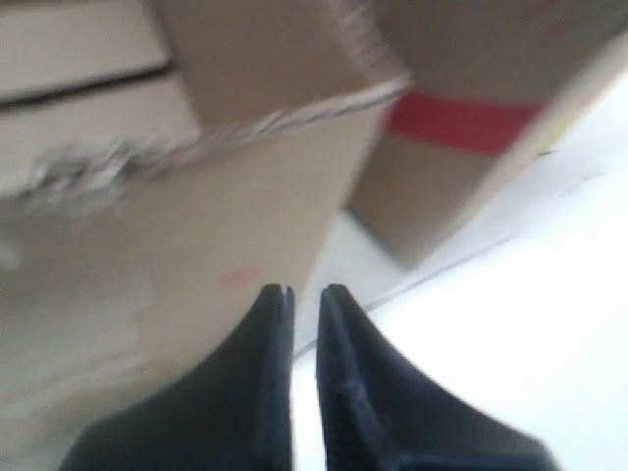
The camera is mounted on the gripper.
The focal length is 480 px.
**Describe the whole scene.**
A blurry close-up shows brown cardboard boxes on a pale, whitish surface, with a large one on the left and another at the upper right. Two dark gripper fingers reach in from the bottom edge.

**Is the gap between the camera and the point at 462,184 smaller than 6.3 in? Reply YES or NO.**
NO

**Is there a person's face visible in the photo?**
No, there is no face in view.

**Check which of the point at pixel 461,122 and the point at 559,179 is farther from the camera.**
point at 559,179

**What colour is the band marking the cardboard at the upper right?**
Red

